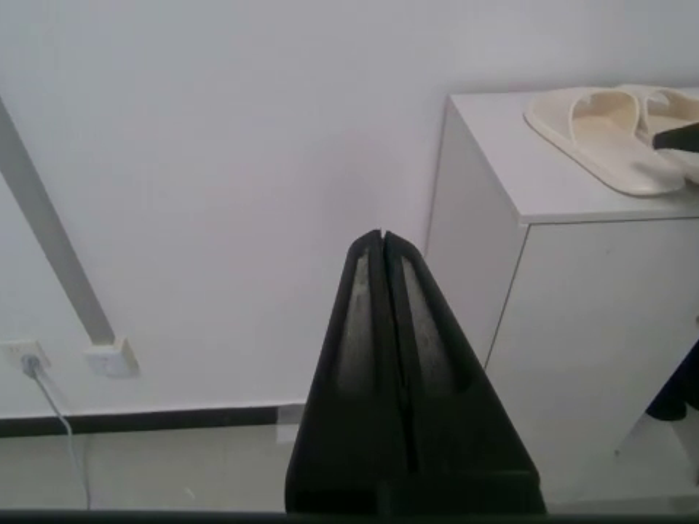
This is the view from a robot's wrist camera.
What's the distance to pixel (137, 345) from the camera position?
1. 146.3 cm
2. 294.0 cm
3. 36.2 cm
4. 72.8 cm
4
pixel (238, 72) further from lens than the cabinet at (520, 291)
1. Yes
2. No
1
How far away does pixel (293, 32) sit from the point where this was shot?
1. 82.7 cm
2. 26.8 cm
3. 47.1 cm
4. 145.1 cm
3
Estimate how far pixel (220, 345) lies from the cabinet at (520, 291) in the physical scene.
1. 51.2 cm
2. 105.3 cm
1
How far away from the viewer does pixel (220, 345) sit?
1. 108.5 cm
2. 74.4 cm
2
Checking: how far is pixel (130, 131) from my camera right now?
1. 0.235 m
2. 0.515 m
2
